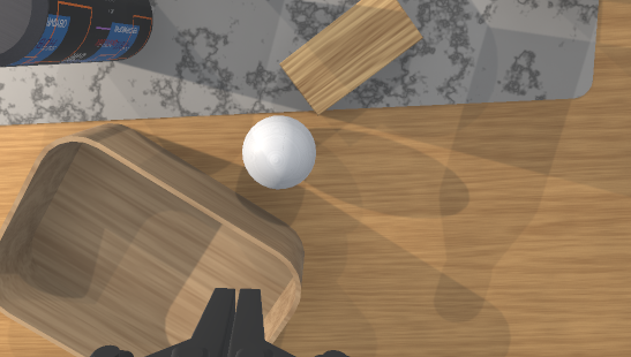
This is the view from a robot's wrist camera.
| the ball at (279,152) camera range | 29.3 centimeters. |
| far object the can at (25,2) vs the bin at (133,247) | The bin. |
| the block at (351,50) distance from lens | 30.2 centimeters. |
